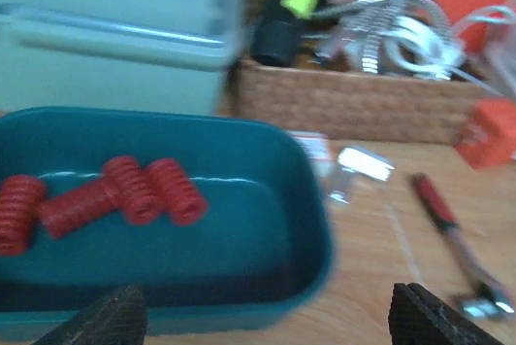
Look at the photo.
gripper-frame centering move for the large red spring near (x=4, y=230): left: 17.6 cm, down: 7.3 cm
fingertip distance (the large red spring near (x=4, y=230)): 23.4 cm
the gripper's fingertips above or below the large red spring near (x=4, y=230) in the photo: below
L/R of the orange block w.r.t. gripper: right
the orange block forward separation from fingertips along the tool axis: 31.0 cm
